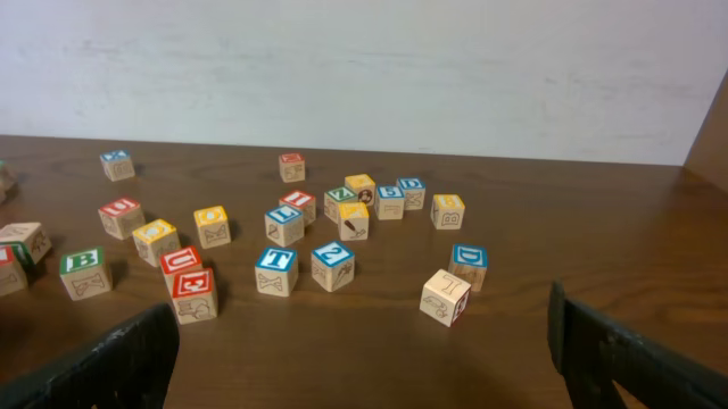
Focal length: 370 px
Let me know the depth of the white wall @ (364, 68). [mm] Roughly 561 millimeters from the viewpoint.
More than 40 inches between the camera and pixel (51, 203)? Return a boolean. False
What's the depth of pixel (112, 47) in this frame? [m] The camera is 0.543 meters from pixel (112, 47).
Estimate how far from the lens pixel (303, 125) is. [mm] Close to 606 millimeters.
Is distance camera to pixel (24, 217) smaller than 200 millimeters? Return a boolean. False
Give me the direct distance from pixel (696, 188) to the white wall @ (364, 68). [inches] Best guess: 21.6 inches.
